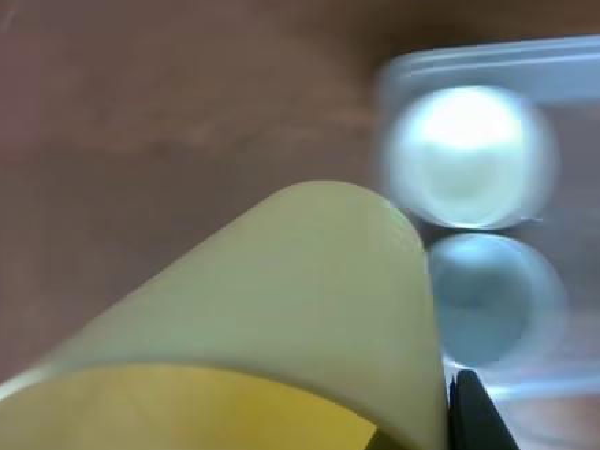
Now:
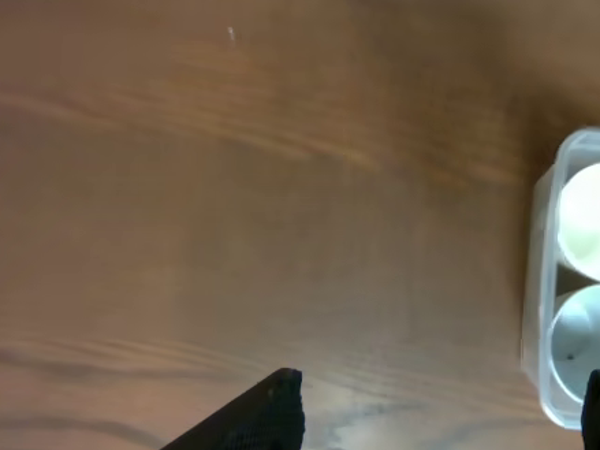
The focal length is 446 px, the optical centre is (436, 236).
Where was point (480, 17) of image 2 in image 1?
out of view
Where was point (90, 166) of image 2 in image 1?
out of view
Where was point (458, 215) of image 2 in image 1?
[326, 175]
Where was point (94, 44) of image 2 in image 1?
out of view
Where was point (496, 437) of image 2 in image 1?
hidden
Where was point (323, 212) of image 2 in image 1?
[178, 203]
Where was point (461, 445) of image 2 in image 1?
hidden
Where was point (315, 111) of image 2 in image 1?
[138, 90]
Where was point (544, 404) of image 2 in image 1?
hidden
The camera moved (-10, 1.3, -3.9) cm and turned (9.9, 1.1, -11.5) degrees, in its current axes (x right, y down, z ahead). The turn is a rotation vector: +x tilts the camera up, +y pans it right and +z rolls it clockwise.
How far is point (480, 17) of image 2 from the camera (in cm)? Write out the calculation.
In image 1: out of view, so can't triangulate
Depth ~ 38.6 cm
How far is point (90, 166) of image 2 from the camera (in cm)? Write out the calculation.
In image 1: out of view, so can't triangulate
Depth ~ 35.1 cm
